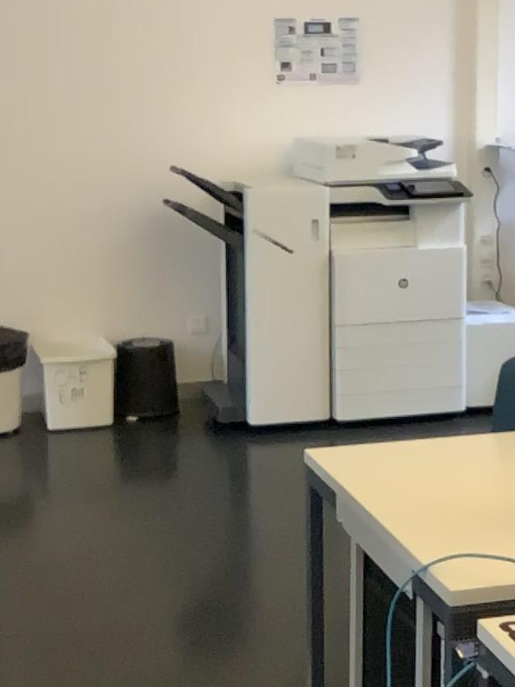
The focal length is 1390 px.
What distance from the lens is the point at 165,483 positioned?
5003 millimetres

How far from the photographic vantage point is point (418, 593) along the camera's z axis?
224 centimetres

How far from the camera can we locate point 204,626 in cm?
379

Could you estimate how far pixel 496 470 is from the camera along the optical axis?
2.67 metres

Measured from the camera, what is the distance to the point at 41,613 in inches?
153

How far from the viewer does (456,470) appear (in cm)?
267
